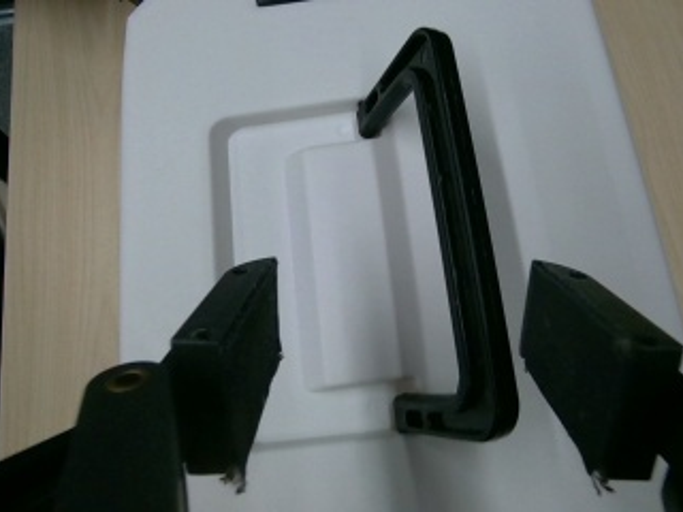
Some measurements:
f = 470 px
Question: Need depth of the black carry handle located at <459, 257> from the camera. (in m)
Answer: 0.109 m

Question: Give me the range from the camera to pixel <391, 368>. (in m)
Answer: 0.141 m

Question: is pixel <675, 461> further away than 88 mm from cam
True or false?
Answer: False

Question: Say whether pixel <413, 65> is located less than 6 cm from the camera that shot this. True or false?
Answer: False

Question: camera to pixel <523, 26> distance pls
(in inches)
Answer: 6.3 in

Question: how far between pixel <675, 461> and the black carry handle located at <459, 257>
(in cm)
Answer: 5.7 cm

